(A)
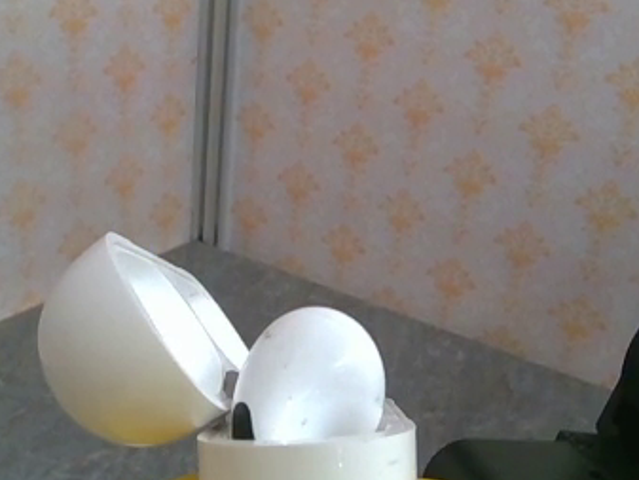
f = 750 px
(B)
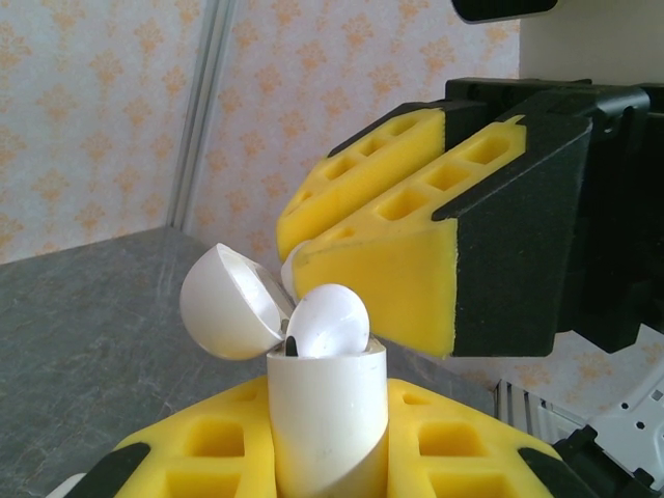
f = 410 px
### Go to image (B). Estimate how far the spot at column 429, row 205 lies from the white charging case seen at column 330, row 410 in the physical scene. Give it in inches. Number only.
1.9

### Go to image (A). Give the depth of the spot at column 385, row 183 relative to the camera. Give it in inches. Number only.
33.8

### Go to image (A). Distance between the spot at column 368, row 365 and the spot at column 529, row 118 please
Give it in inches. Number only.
28.5

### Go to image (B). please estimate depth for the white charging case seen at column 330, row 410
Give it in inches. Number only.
2.4

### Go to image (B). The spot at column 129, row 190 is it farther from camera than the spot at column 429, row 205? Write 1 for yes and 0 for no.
1

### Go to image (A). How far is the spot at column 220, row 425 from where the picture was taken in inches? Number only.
2.8

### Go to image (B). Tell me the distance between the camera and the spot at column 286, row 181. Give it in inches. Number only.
31.2

